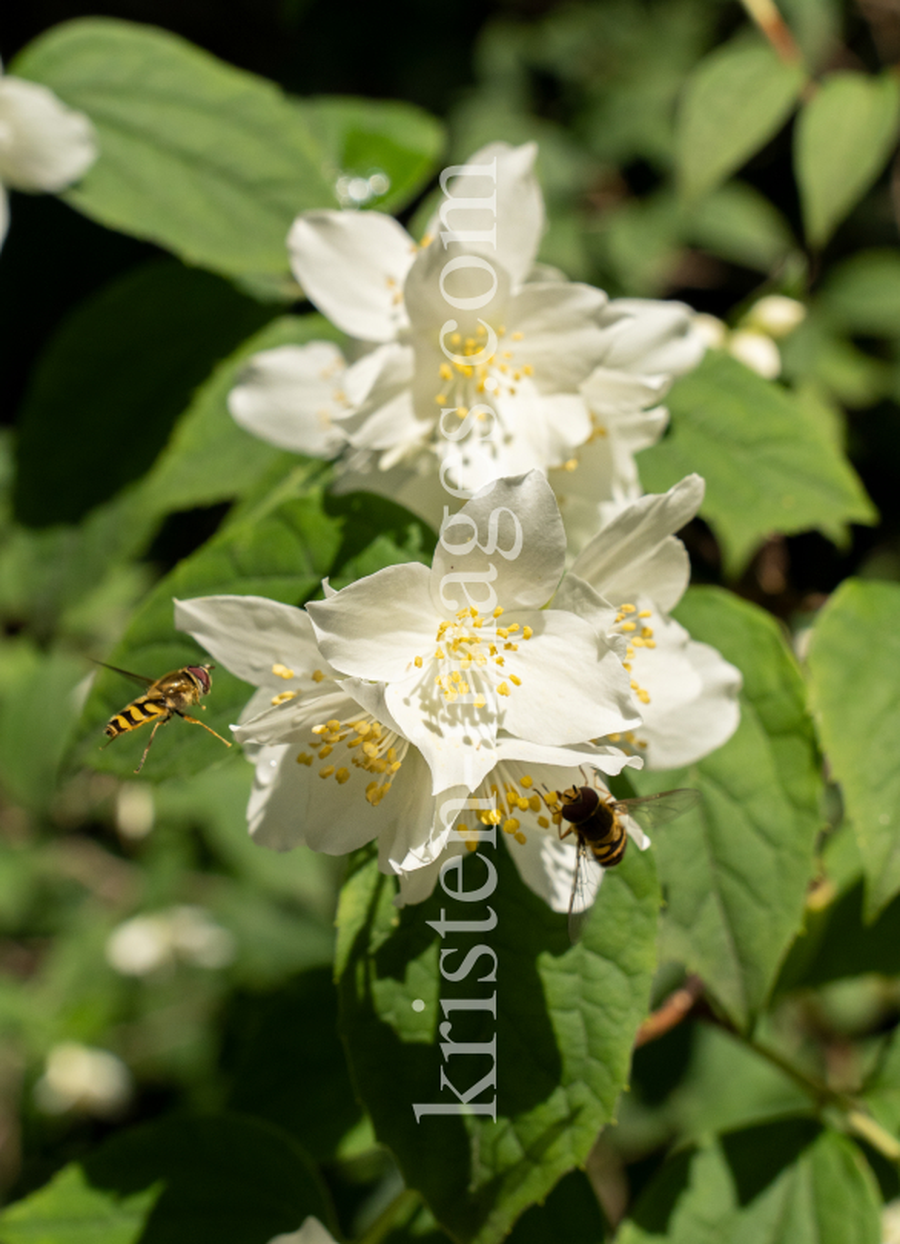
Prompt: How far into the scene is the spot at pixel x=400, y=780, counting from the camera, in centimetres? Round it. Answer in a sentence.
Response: The spot at pixel x=400, y=780 is at a depth of 11 cm.

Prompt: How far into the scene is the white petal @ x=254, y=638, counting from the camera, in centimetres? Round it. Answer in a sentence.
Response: The white petal @ x=254, y=638 is at a depth of 12 cm.

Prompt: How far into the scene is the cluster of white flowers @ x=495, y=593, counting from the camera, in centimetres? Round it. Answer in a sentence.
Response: The cluster of white flowers @ x=495, y=593 is at a depth of 12 cm.

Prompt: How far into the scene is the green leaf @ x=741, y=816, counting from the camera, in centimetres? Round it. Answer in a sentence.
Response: The green leaf @ x=741, y=816 is at a depth of 13 cm.

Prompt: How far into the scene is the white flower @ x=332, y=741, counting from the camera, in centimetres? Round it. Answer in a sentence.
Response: The white flower @ x=332, y=741 is at a depth of 12 cm.

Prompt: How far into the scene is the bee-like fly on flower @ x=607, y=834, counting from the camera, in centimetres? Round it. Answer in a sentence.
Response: The bee-like fly on flower @ x=607, y=834 is at a depth of 12 cm.

